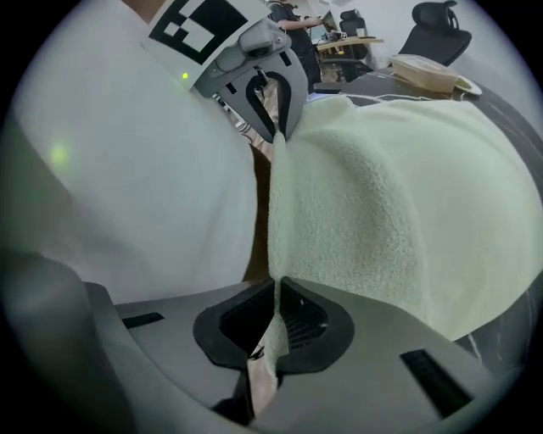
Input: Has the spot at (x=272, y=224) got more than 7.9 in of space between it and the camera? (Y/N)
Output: N
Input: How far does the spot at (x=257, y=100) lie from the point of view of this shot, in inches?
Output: 4.6
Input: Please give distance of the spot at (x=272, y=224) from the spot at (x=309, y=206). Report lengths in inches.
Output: 1.7
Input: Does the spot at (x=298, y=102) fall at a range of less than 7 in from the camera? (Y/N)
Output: Y
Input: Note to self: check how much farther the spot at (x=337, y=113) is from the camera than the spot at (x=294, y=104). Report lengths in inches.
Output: 1.0
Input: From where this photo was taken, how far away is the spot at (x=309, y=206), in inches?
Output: 5.3
